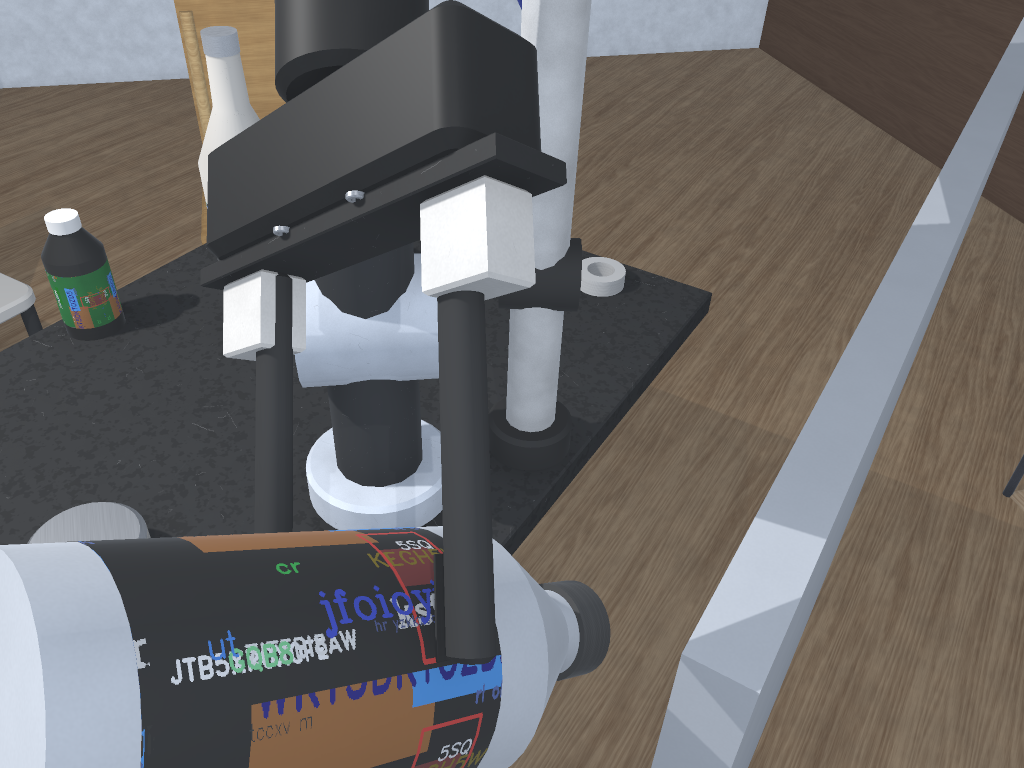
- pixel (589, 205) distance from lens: 301 centimeters.
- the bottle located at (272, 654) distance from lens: 17 centimeters.
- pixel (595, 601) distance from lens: 27 centimeters.
